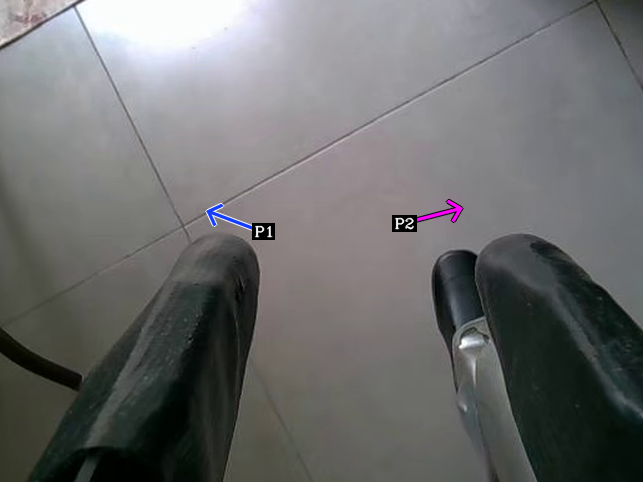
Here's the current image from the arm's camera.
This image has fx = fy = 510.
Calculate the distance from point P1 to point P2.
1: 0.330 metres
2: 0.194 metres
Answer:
1: 0.330 metres
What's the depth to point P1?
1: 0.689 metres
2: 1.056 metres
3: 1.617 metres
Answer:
1: 0.689 metres
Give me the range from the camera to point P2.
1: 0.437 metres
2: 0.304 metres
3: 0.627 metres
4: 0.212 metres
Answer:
3: 0.627 metres
